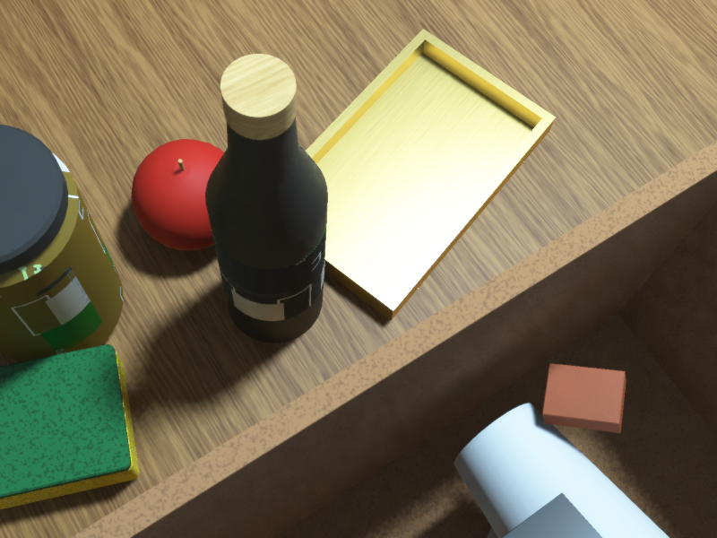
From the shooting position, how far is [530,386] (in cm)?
56.0

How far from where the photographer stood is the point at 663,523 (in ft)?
1.745

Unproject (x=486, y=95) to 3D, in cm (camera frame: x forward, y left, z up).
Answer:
(64.2, -8.9, 12.1)

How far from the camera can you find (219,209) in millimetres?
433

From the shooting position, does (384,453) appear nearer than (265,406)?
Yes

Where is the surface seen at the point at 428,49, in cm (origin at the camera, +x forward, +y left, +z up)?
(64.6, -4.9, 15.4)

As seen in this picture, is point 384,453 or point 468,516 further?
point 468,516

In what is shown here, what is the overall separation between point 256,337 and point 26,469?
0.490 ft

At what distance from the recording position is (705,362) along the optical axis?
523 millimetres

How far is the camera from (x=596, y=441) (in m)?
0.549

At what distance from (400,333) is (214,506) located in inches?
9.72

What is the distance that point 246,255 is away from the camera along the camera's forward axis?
0.447m

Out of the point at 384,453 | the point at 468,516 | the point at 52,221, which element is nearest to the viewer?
the point at 52,221

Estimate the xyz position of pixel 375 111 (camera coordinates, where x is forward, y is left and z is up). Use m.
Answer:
(0.632, -0.011, 0.108)

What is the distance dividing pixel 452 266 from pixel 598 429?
0.187m

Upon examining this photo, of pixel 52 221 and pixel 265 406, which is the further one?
pixel 265 406

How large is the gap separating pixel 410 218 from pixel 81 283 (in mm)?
219

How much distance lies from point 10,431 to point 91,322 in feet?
0.239

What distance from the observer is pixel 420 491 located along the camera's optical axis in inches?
20.92

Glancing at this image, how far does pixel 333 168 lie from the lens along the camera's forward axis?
61.3 cm

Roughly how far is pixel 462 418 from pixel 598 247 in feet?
0.702

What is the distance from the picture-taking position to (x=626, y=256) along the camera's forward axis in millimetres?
423

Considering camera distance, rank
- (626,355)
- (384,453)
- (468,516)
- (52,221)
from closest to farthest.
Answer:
(52,221) → (384,453) → (468,516) → (626,355)
